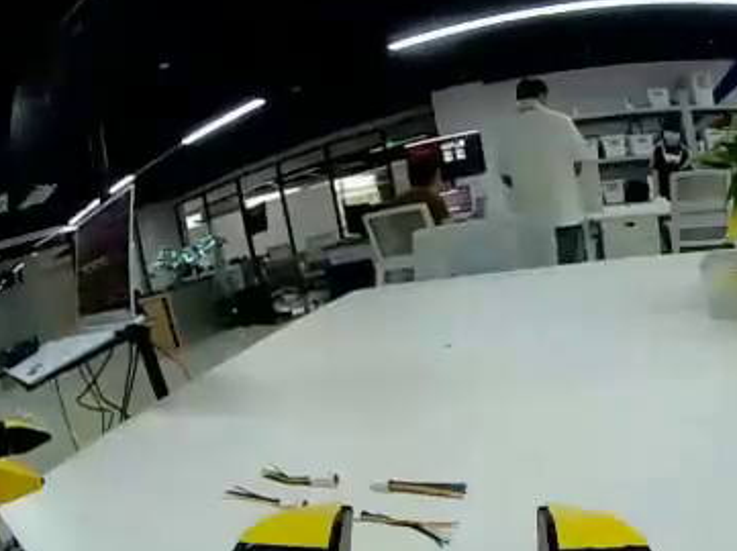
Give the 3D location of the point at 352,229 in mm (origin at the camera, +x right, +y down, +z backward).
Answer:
(-215, -591, -5538)

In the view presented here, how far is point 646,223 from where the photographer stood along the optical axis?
96.64 inches

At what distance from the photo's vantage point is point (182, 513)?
348 millimetres

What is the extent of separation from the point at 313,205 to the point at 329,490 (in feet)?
18.849

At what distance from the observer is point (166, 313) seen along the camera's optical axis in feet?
15.681

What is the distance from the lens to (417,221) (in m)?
2.643

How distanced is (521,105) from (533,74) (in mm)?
3283

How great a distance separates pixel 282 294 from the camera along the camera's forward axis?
5.545m

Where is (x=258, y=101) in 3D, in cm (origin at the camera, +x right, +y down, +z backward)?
(-131.5, -201.4, -459.1)

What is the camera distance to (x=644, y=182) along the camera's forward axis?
4.522 metres

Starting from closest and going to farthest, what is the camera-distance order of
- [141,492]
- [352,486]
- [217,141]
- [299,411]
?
[352,486] → [141,492] → [299,411] → [217,141]

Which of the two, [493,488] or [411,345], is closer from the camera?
[493,488]

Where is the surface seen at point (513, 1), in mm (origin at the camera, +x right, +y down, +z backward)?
(1251, -2690, -3364)

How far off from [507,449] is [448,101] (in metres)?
6.165

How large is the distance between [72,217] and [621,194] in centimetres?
788.5

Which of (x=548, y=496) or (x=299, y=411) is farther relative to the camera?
(x=299, y=411)

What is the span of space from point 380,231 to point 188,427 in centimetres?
232.9

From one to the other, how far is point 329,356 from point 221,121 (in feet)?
15.785

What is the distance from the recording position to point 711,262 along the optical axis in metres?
0.516

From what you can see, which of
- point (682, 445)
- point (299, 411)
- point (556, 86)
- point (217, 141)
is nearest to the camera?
point (682, 445)

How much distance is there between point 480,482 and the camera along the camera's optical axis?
309 millimetres

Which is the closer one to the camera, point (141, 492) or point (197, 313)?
point (141, 492)

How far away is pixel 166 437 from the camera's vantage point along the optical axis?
21.32 inches
